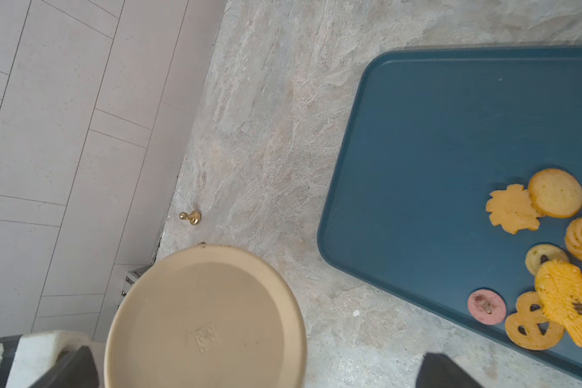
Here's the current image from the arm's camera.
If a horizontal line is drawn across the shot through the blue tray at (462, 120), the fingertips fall below it.
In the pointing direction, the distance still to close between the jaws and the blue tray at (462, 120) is 30 centimetres.
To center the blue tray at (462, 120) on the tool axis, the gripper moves 23 centimetres right and 3 centimetres down.
